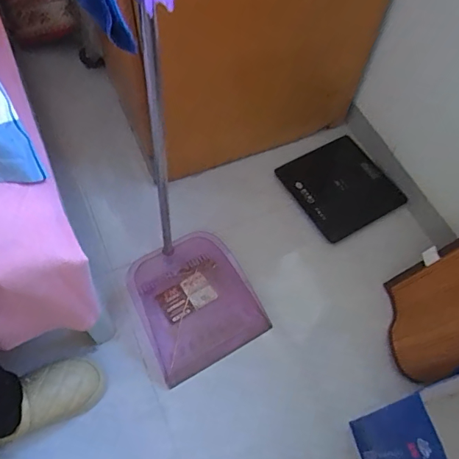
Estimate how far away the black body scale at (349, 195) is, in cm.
116.5
